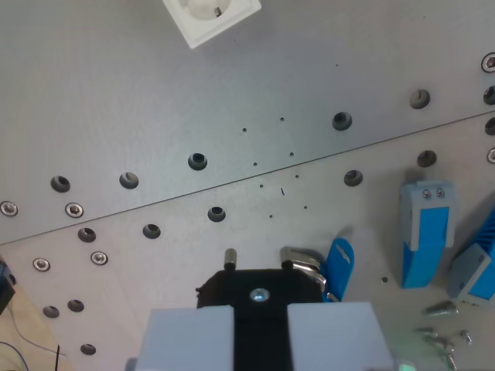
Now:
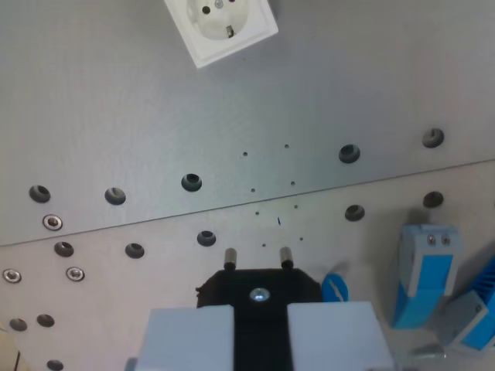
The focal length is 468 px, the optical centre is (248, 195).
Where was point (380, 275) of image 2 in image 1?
[385, 237]
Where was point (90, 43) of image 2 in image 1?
[94, 39]
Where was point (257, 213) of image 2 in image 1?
[261, 186]
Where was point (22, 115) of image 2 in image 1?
[39, 111]
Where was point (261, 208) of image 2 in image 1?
[264, 180]
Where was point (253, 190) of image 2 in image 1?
[255, 164]
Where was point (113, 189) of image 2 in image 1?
[126, 174]
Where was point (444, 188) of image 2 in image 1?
[436, 146]
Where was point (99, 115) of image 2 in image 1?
[107, 105]
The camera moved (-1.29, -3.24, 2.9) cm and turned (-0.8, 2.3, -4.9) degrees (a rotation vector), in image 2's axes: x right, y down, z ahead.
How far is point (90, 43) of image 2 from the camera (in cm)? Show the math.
Same point in image 1: (94, 39)
Lens distortion: small
With the camera's turn undone = (94, 39) rotated by (0.8, -2.3, 4.9) degrees = (87, 16)
Disparity in y = 16 - 43 = -27 px
Pixels from centre = 16 - 195 = -179 px
Depth = (focal length * move down - pixels from centre * move ahead) / disparity = (468 * (-3.24) - (-179) * 2.9) / (-27) = (-1516.32 - (-519.1)) / (-27) = -997.22 / (-27) = 36.9 cm
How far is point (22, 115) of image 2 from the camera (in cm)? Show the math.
Same point in image 1: (39, 111)
Lens distortion: small
With the camera's turn undone = (39, 111) rotated by (0.8, -2.3, 4.9) degrees = (24, 84)
Disparity in y = 84 - 115 = -31 px
Pixels from centre = 84 - 195 = -111 px
Depth = (focal length * move down - pixels from centre * move ahead) / disparity = (468 * (-3.24) - (-111) * 2.9) / (-31) = (-1516.32 - (-321.9)) / (-31) = -1194.42 / (-31) = 38.5 cm
